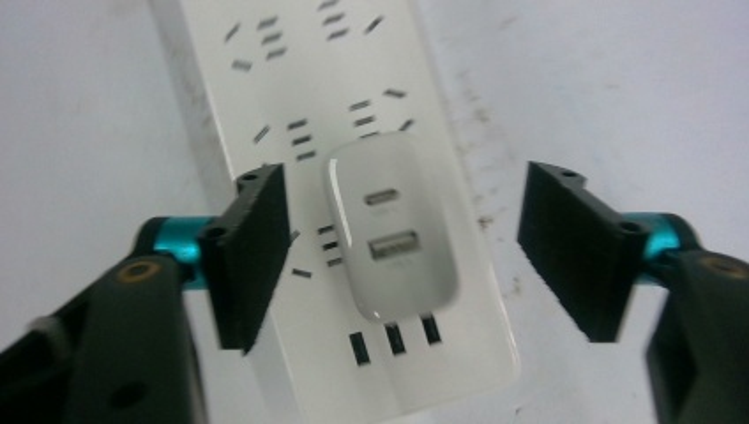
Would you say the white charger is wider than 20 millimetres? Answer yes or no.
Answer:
yes
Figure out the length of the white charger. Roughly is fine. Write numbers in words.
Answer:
sixty-eight millimetres
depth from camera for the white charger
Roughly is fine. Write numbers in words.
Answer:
one hundred forty-four millimetres
